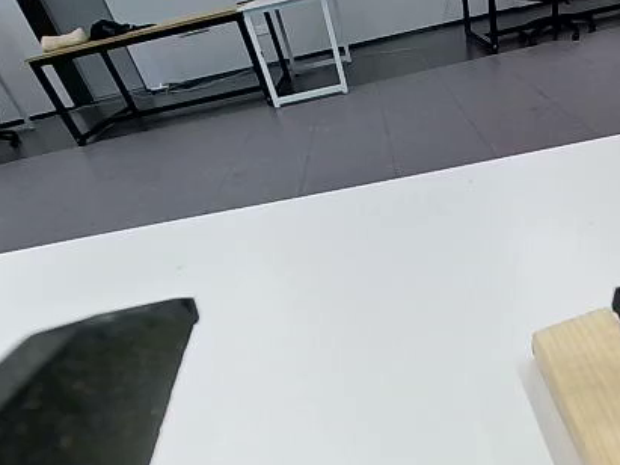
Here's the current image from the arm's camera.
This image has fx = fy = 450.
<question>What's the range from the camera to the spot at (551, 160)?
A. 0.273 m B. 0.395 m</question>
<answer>B. 0.395 m</answer>
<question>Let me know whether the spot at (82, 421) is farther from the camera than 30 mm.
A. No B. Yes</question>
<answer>B. Yes</answer>
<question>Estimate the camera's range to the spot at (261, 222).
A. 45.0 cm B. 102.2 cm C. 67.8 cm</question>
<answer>A. 45.0 cm</answer>
